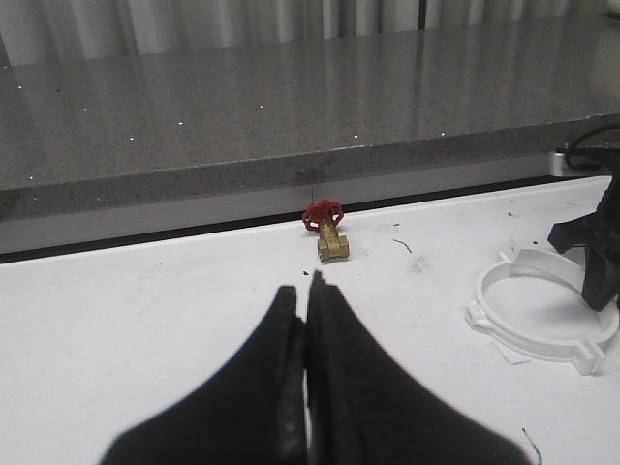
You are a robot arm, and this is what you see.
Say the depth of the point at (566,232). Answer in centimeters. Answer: 40.0 cm
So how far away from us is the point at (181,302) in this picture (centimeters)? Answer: 50.2 cm
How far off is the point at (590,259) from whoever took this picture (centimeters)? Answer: 44.1 cm
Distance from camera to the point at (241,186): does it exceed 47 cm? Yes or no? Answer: yes
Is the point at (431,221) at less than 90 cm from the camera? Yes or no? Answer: yes
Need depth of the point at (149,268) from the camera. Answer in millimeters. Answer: 555 mm
